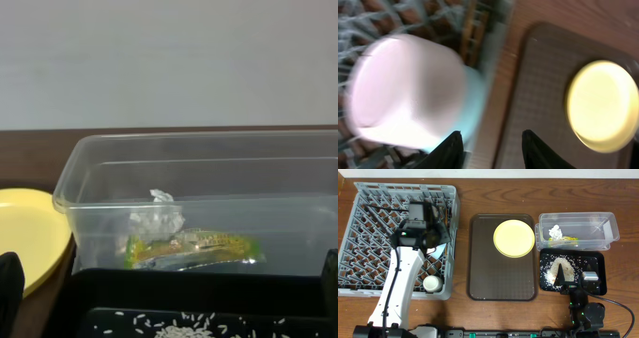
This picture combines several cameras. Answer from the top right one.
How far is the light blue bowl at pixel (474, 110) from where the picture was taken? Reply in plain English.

Relative to the camera, the light blue bowl at pixel (474, 110) sits at a depth of 15.8 cm.

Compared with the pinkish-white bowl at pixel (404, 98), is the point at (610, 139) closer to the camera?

No.

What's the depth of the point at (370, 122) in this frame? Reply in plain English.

Along the camera's viewing axis, the point at (370, 122) is 11.8 cm out.

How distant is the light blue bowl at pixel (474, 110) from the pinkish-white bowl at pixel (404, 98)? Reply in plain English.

The estimated distance from the light blue bowl at pixel (474, 110) to the pinkish-white bowl at pixel (404, 98) is 6.9 cm.

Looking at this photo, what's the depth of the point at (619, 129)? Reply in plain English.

The estimated depth of the point at (619, 129) from the camera is 33.9 cm.

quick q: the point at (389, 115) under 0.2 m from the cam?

Yes.

